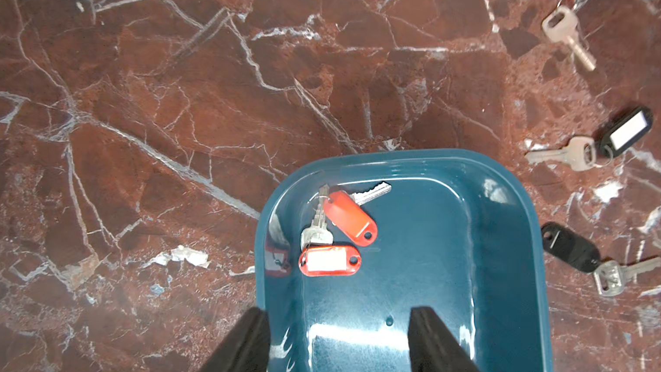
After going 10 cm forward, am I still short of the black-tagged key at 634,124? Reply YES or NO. YES
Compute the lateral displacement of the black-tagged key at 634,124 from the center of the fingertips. right by 22.9 cm
